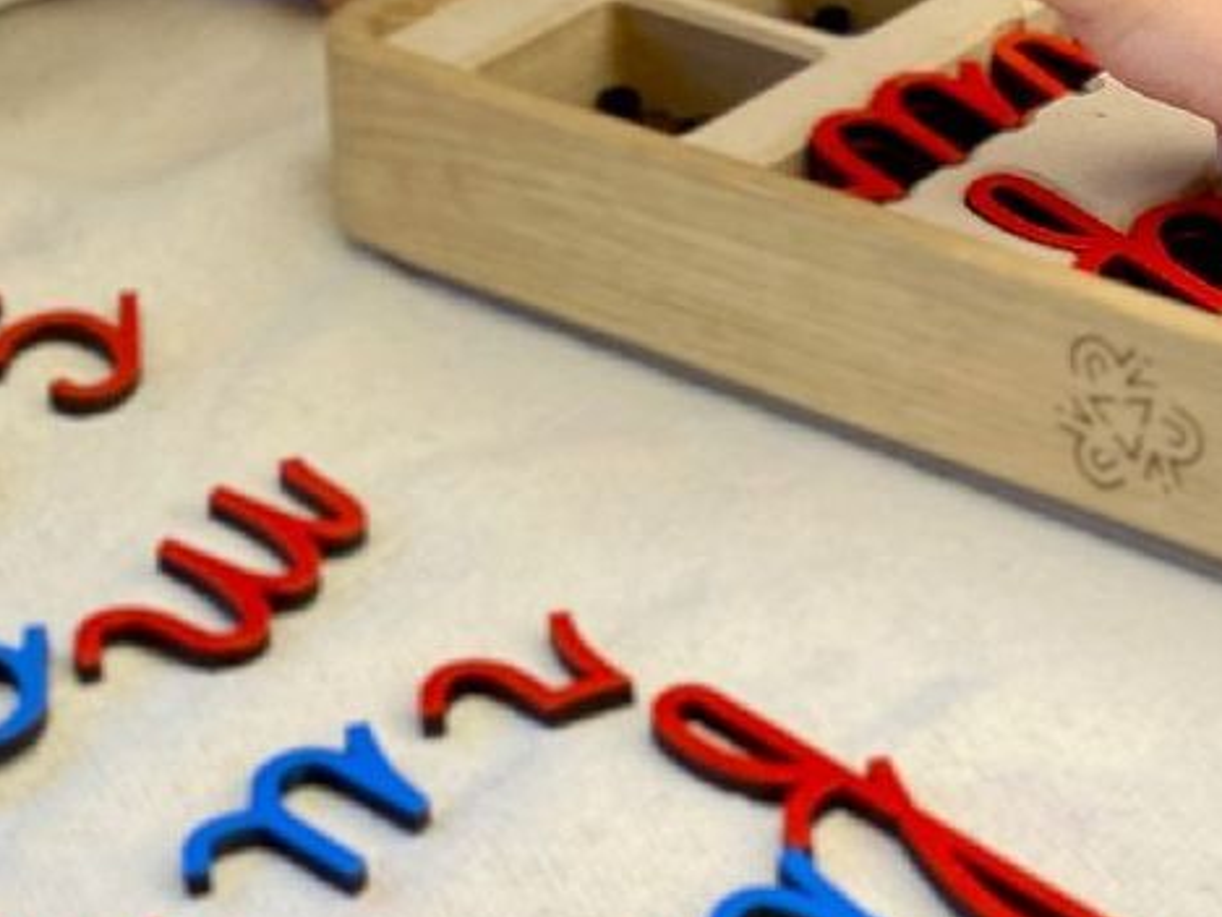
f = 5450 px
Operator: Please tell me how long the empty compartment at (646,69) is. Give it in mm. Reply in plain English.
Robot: At its longest, the empty compartment at (646,69) measures roughly 88 millimeters.
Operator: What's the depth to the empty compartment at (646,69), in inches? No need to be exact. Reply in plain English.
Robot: The z-distance from the camera to the empty compartment at (646,69) is 60 inches.
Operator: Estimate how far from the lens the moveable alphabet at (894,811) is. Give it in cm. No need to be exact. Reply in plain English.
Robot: From where the picture was taken, the moveable alphabet at (894,811) is about 126 centimeters away.
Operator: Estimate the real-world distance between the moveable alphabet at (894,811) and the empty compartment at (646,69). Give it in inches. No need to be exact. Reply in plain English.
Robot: Measured in 3D, the distance from the moveable alphabet at (894,811) to the empty compartment at (646,69) is 13 inches.
